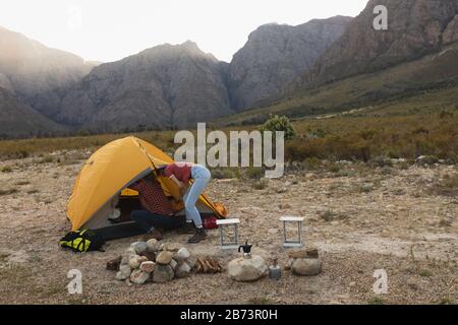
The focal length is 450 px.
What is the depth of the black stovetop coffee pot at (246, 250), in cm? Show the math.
Edge pixels: (247, 240), (247, 257)
Real span: about 28.0 cm
Apparent span = 257 - 240 = 17 px
Distance from the camera = focal length * real span / apparent span = 450 * 28.0 / 17 = 741.2 cm
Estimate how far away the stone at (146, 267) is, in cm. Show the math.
Edge pixels: (140, 263), (154, 268)
Real span: about 23.1 cm
Apparent span = sqrt((154 - 140)^2 + (268 - 263)^2) = 15 px
Distance from the camera = focal length * real span / apparent span = 450 * 23.1 / 15 = 693.0 cm
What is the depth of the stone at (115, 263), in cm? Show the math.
Edge pixels: (106, 263), (120, 263)
Real span: about 25.5 cm
Apparent span = 120 - 106 = 14 px
Distance from the camera = focal length * real span / apparent span = 450 * 25.5 / 14 = 819.6 cm
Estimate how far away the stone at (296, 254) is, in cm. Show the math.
Edge pixels: (288, 255), (306, 253)
Real span: about 29.7 cm
Apparent span = sqrt((306 - 288)^2 + (255 - 253)^2) = 18 px
Distance from the camera = focal length * real span / apparent span = 450 * 29.7 / 18 = 742.5 cm
